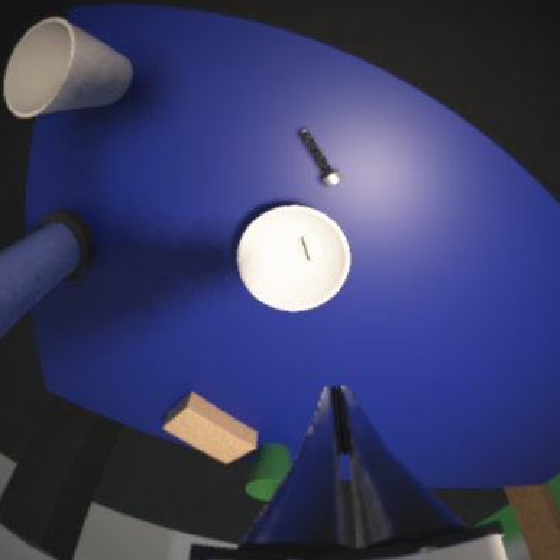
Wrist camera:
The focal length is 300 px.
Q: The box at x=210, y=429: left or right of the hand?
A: left
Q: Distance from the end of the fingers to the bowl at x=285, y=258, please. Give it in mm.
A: around 211 millimetres
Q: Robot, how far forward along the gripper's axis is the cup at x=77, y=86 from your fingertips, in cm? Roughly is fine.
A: around 12 centimetres
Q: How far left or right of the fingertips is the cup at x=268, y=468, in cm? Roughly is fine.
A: 7 centimetres left
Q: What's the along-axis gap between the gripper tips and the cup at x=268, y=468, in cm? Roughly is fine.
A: around 15 centimetres
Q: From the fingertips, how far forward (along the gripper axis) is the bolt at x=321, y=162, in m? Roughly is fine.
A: around 0.20 metres
